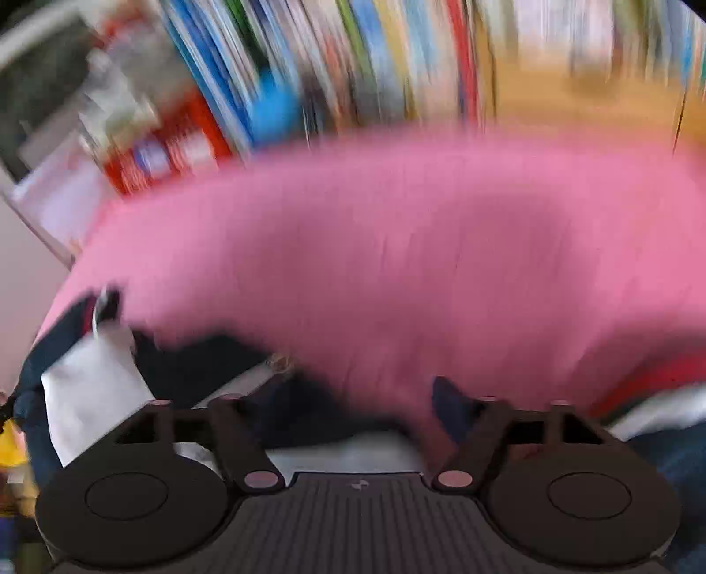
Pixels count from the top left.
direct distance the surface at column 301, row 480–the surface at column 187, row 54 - 0.495 m
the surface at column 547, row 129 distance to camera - 0.284 m
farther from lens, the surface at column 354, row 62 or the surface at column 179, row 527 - the surface at column 354, row 62
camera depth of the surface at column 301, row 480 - 0.057 m
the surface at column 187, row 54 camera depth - 0.301 m
